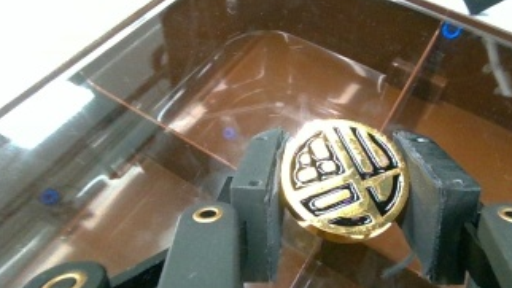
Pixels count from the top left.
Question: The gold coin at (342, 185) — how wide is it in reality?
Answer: The width of the gold coin at (342, 185) is 34 millimetres.

